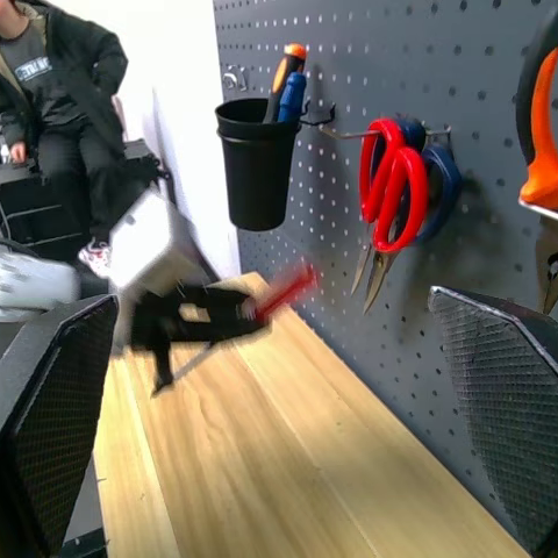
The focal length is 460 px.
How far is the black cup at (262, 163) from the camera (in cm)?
46.7
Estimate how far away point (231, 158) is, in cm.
45.2
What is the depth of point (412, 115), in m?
0.34
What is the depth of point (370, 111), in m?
0.39
